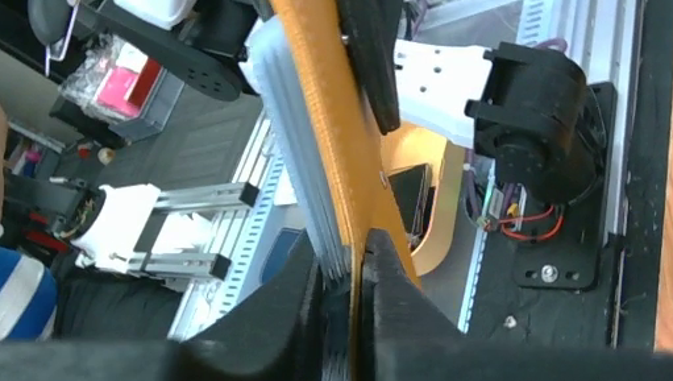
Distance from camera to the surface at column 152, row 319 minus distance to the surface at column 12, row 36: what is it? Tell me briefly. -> About -9.5 feet.
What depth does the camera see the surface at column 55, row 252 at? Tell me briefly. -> Its depth is about 3.7 feet.
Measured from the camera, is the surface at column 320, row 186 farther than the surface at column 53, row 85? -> No.
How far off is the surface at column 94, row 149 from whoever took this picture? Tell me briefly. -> Somewhere near 13.9 feet.
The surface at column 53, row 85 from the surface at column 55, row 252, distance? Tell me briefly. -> roughly 10.8 feet
